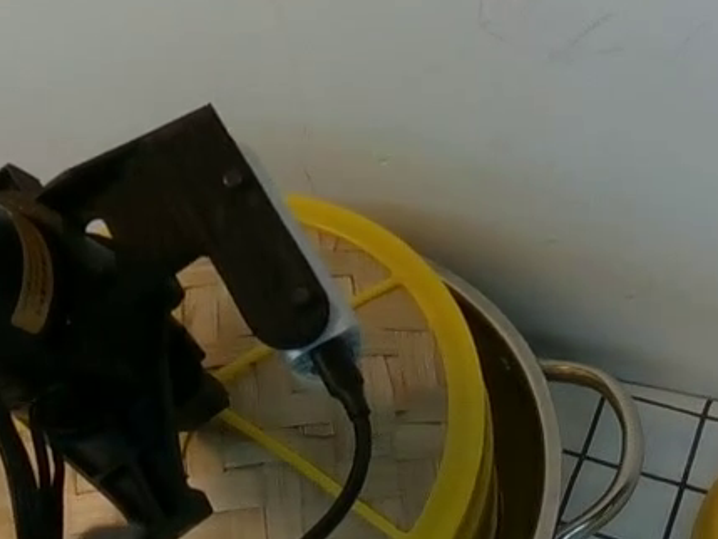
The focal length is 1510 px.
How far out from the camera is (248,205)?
0.470m

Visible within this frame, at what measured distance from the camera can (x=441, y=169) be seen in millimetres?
682

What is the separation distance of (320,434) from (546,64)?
0.176 m

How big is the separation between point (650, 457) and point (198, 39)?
282 millimetres

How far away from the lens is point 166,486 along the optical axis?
19.95 inches

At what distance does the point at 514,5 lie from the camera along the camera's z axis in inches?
23.67

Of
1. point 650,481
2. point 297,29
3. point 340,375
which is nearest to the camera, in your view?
point 340,375

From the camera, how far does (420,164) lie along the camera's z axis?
685mm

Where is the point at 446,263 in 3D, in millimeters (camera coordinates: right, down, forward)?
(42, -3, 727)

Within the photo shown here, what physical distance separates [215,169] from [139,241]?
0.033 metres

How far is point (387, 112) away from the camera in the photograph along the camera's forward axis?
66.8 centimetres

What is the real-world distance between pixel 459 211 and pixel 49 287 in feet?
0.970

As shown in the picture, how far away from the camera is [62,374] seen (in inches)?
17.96

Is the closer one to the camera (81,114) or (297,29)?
(297,29)

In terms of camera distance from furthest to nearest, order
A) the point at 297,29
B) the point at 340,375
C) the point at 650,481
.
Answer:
the point at 650,481
the point at 297,29
the point at 340,375

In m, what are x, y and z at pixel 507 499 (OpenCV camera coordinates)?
(0.061, 0.094, 0.619)

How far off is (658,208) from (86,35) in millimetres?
270

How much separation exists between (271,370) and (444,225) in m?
0.134

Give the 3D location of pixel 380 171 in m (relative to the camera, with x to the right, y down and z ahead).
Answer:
(0.010, -0.045, 0.695)

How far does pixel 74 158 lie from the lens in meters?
0.762

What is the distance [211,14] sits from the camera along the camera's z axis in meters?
0.660

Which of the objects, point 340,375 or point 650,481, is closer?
point 340,375
